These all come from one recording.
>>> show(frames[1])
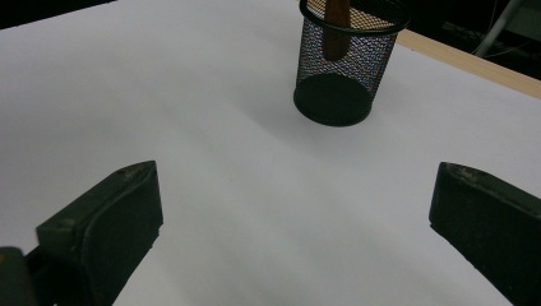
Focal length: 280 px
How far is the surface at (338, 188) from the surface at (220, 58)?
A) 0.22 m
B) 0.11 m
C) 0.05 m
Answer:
A
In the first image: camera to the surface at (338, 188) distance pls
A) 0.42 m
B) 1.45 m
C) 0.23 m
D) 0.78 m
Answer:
C
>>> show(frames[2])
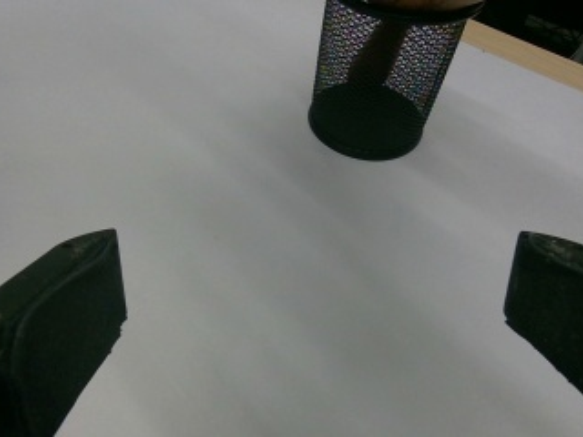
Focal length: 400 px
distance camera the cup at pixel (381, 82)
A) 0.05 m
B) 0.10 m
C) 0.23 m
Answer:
C
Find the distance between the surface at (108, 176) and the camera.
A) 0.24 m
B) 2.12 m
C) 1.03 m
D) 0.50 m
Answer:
A
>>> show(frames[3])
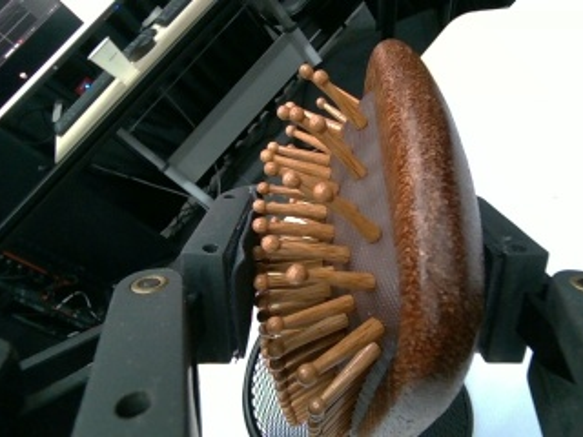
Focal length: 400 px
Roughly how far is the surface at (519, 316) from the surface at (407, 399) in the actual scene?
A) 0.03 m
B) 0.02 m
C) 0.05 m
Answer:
A
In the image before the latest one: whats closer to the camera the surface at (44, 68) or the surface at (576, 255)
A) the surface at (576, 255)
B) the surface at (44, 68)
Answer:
A
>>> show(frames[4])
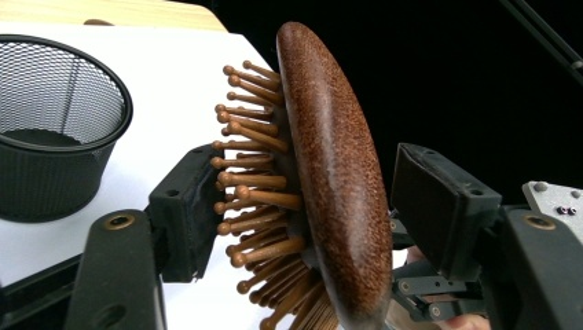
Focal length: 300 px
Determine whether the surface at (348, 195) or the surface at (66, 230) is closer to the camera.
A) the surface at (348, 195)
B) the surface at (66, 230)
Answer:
A
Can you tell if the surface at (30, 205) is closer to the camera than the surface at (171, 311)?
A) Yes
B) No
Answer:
A
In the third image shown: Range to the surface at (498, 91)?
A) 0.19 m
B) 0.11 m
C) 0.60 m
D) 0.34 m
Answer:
D
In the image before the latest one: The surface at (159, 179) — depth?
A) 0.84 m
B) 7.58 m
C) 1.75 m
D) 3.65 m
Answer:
C
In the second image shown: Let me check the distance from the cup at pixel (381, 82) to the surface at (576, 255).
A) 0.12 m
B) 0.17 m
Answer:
B
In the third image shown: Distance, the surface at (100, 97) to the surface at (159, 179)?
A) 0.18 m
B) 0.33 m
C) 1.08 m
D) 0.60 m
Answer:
D
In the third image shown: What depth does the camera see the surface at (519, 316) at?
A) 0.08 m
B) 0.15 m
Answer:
A
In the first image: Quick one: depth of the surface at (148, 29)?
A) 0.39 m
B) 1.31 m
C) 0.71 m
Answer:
A
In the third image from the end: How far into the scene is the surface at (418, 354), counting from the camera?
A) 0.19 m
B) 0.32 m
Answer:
A
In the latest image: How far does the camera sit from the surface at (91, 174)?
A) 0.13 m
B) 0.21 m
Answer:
B
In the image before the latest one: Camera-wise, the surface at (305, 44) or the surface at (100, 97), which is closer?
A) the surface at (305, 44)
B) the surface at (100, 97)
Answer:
B
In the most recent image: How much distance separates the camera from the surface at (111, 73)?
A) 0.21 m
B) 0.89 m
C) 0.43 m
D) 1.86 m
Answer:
A
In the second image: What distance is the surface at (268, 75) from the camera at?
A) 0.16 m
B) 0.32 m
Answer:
B
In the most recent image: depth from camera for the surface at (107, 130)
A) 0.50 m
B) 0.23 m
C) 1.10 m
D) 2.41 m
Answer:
B
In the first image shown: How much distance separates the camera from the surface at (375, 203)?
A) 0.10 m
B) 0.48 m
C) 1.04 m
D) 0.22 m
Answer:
D
